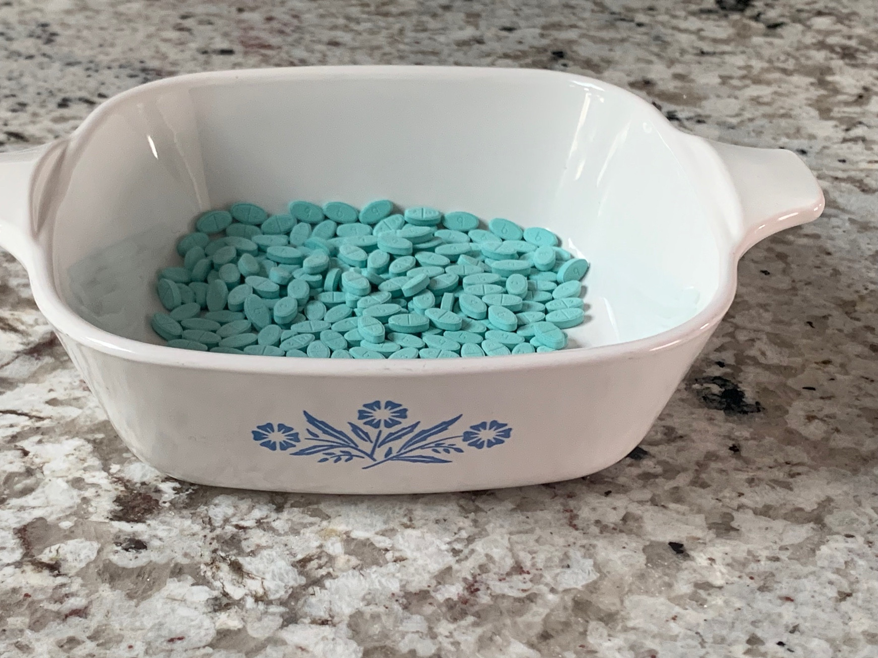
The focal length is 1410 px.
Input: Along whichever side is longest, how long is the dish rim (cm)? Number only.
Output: 12.8
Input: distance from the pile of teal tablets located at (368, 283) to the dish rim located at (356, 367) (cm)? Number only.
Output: 10.2
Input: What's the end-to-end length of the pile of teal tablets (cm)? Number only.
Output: 10.2
